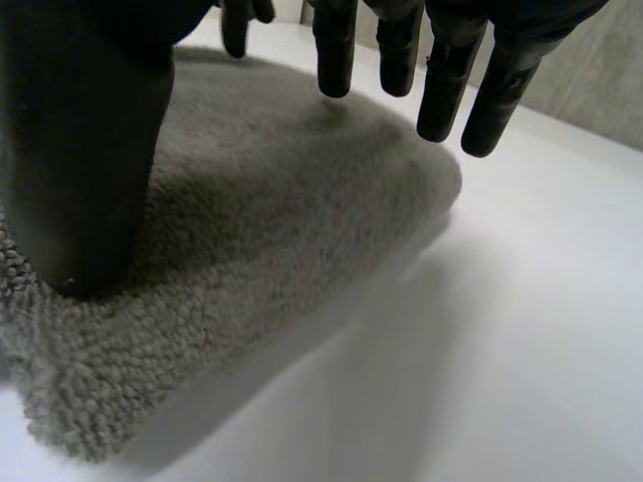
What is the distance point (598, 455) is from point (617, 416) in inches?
0.91

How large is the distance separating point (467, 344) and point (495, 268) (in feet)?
0.225

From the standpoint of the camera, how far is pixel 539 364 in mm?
164

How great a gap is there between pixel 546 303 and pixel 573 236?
4.11 inches

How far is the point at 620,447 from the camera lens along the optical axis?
0.449 feet

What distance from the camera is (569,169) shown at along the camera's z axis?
1.331 feet

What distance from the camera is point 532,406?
146mm

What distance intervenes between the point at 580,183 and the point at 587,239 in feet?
0.414

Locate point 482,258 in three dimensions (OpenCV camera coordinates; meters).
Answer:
(0.093, 0.012, 0.223)

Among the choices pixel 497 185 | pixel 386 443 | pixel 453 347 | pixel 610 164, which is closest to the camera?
pixel 386 443

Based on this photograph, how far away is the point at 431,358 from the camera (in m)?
0.155

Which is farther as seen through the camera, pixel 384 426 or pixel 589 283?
pixel 589 283

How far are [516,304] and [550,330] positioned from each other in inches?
0.73

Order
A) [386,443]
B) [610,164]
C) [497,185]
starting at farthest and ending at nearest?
[610,164] → [497,185] → [386,443]

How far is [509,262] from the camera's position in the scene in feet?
0.740

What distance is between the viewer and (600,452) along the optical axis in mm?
134

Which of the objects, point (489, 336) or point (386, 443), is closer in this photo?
point (386, 443)

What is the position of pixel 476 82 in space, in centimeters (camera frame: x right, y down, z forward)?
(26.3, -25.6, 65.1)

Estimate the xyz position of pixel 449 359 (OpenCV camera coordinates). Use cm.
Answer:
(5.2, 4.9, 15.7)

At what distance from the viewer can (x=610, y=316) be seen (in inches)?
7.86

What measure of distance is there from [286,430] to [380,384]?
38 mm

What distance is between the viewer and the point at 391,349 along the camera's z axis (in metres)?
0.154

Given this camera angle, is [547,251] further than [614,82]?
No
